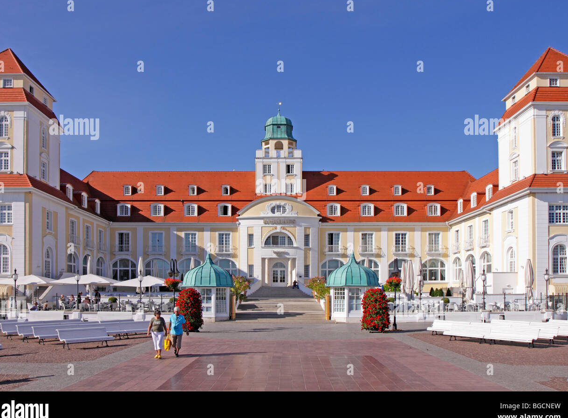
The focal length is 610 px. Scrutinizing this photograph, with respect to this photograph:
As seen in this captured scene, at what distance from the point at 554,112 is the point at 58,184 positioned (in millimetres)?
36194

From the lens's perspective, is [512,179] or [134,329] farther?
[512,179]

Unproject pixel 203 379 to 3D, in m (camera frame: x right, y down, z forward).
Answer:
(-1.81, 3.83, 13.67)

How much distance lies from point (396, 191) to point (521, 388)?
46176 mm

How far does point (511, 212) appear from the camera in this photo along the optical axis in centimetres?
4142

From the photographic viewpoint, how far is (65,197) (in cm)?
4539

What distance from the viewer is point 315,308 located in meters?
39.3

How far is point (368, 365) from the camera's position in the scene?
51.5 ft

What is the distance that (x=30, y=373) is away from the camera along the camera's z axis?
48.1 feet

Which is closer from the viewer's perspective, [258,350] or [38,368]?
[38,368]

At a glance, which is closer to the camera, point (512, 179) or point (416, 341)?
point (416, 341)

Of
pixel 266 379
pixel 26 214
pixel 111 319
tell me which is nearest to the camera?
pixel 266 379

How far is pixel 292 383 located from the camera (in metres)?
13.0

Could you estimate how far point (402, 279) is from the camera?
40.8 meters

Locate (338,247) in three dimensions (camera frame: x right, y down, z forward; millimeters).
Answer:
(4997, 3555, 56114)

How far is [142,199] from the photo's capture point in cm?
5753

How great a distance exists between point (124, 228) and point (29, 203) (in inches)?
686

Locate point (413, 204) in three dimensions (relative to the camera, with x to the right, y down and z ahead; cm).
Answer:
(1216, -42, 5700)

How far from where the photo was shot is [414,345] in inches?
829

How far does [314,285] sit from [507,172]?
52.8ft

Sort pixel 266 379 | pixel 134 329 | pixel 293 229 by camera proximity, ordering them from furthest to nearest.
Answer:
pixel 293 229 > pixel 134 329 > pixel 266 379

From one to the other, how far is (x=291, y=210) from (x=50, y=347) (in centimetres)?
3496
